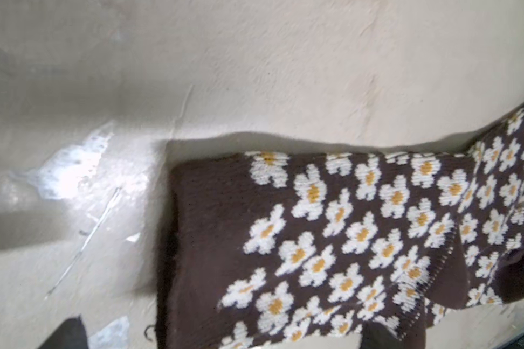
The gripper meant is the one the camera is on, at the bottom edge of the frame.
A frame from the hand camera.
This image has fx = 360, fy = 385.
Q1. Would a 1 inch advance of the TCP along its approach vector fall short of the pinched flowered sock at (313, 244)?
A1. Yes

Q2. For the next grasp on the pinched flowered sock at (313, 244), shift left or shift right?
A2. Right, no doubt.

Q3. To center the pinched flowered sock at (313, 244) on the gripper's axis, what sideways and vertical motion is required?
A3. Move 3.3 cm to the right and 2.1 cm down.

